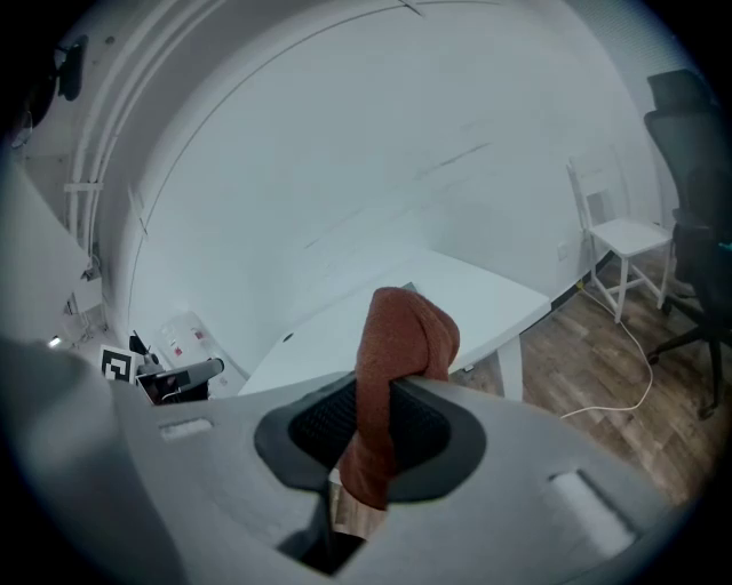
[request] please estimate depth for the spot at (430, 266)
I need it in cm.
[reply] The spot at (430, 266) lies at roughly 61.1 cm from the camera.
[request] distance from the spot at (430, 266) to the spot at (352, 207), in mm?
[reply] Between the spot at (430, 266) and the spot at (352, 207), the distance is 448 mm.
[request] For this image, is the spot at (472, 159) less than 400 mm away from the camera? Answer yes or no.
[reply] No.
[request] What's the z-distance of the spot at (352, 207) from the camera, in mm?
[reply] From the lens, the spot at (352, 207) is about 758 mm away.
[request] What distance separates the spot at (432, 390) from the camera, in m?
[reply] From the viewpoint of this photo, the spot at (432, 390) is 0.078 m away.
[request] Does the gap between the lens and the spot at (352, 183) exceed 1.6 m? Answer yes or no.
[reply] No.
